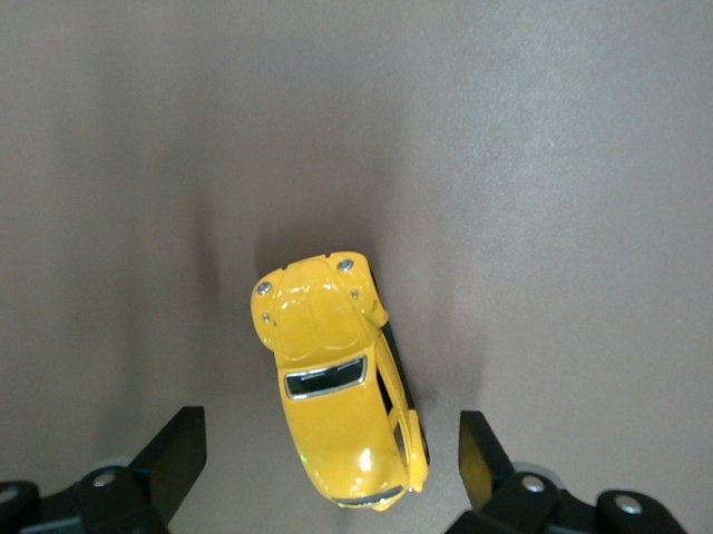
Q1. What's the distance to the point at (662, 215) from the camera position? I need it in inches. Just the number.
A1. 6.1

Q2. What's the distance to the point at (498, 154) from the camera position? I need it in inches. Just the number.
A2. 6.1

Q3. What's the distance to the point at (623, 79) from the camera position? I need it in inches. Just the number.
A3. 5.8

Q4. What's the distance to the point at (33, 477) from the camera position? I need it in inches. Just the number.
A4. 8.0

